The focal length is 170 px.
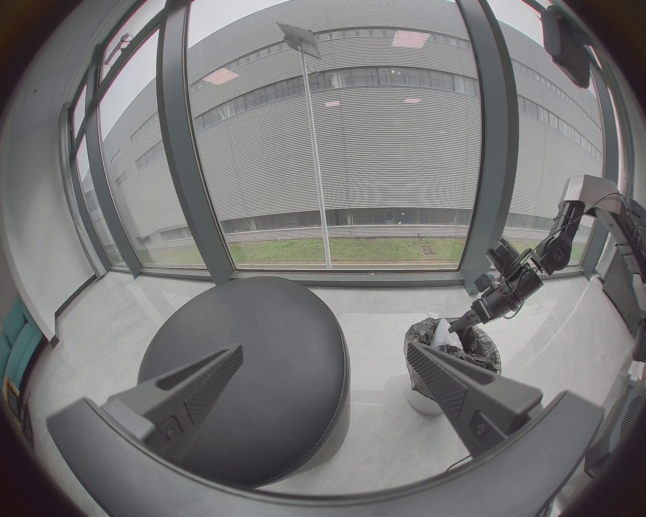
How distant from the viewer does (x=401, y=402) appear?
418 mm

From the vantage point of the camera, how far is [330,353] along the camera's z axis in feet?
0.570

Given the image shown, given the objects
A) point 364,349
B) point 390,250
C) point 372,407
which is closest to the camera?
point 372,407

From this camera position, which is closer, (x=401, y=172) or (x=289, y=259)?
(x=401, y=172)

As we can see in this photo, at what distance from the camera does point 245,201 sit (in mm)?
776

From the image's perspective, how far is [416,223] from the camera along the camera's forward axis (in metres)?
0.734

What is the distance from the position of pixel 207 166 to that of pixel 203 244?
38.3 cm

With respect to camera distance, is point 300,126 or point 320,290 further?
point 320,290

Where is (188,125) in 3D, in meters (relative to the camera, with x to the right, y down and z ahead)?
(-0.611, -0.609, 0.534)

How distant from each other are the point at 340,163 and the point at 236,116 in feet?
1.630

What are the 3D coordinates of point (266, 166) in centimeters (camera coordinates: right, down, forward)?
(-24.2, -40.3, 67.6)

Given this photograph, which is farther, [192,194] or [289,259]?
[289,259]

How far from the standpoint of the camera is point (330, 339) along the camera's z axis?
188mm

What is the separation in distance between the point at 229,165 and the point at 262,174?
0.565ft

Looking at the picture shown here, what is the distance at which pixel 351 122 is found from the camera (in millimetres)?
550

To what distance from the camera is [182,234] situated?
0.954 meters

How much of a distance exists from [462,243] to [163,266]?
6.957 ft

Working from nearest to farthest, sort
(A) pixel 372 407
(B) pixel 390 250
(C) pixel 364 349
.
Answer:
(A) pixel 372 407 < (C) pixel 364 349 < (B) pixel 390 250

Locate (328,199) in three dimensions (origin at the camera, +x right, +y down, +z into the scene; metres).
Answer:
(0.022, -0.260, 0.734)

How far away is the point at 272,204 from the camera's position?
771 mm

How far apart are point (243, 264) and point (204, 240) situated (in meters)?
0.282

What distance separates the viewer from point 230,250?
3.086 ft

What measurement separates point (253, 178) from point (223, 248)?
427 millimetres
